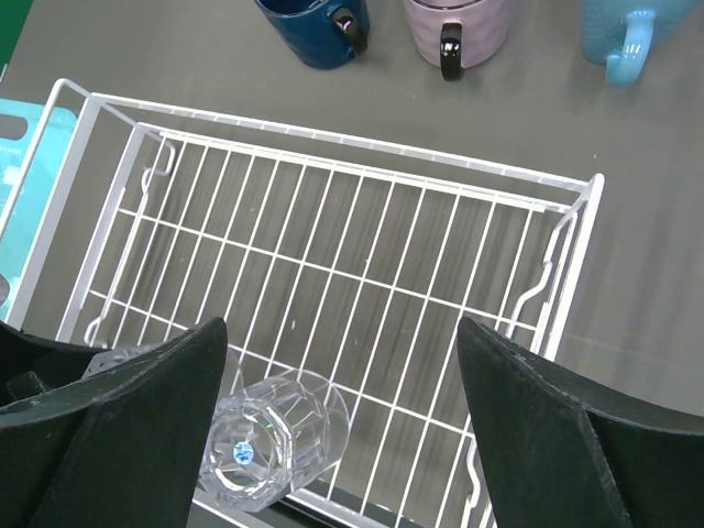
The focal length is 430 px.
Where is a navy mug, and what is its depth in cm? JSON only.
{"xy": [326, 32], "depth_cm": 36.9}
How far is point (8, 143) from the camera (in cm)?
53.8
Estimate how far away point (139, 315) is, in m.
0.445
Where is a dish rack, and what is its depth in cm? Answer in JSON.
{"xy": [341, 250], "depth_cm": 39.4}
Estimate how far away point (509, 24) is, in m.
0.381
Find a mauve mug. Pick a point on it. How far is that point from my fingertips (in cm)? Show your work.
Where the fingertips would meet: pixel (341, 326), depth ~ 14.9 cm
Mauve mug: pixel (458, 33), depth ~ 31.2 cm
Ahead = object depth - fingertip depth = 31.2 - 14.9 = 16.3 cm
Right of the fingertips ~ 8.1 cm
Down from the fingertips ~ -19.1 cm
Total distance = sqrt(ahead**2 + right**2 + down**2) = sqrt(16.3**2 + 8.1**2 + (-19.1)**2) = 26.4 cm
